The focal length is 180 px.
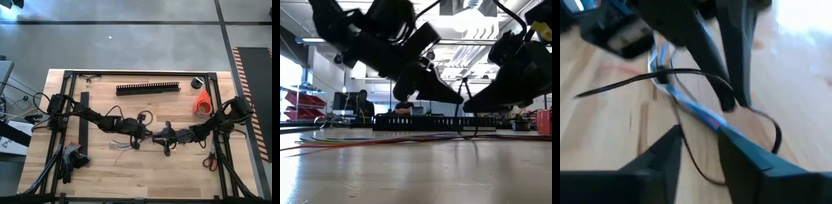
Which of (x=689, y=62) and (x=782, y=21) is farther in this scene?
(x=782, y=21)

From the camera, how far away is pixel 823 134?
153 mm

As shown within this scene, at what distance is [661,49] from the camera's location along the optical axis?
298 mm

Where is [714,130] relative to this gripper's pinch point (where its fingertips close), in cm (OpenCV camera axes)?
(1.4, 0.8, 6.1)

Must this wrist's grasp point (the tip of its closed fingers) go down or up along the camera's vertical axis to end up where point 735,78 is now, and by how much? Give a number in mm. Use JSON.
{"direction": "up", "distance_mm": 32}

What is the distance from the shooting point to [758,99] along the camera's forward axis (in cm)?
18.9

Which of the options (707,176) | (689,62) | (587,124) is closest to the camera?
(707,176)

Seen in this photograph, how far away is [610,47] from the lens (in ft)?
0.478

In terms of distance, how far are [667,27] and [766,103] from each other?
12.3 cm

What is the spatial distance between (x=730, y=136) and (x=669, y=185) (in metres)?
0.039

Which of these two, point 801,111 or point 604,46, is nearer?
point 604,46

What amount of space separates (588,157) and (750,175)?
0.531 ft

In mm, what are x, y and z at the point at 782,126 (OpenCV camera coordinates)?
(74, 21, 163)

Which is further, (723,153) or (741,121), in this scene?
(741,121)

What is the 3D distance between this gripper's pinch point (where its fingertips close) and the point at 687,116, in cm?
7.8

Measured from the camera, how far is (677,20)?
10.5 centimetres

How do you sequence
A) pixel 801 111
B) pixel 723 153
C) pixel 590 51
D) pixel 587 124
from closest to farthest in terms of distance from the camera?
pixel 723 153
pixel 801 111
pixel 587 124
pixel 590 51

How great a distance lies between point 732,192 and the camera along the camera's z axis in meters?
0.082

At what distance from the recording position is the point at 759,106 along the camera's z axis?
183 mm

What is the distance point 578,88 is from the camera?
255mm

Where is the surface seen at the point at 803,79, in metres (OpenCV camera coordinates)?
(0.113, -0.024, 0.200)

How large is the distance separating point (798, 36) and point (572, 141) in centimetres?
31.2

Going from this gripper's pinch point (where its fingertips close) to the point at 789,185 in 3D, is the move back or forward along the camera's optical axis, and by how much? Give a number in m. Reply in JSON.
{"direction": "back", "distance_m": 0.062}

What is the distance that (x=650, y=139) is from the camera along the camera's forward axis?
174 mm

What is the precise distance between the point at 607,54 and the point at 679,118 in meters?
0.220

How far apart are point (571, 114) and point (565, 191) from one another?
0.747 feet

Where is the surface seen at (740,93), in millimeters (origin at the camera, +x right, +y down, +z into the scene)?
(26, -5, 109)
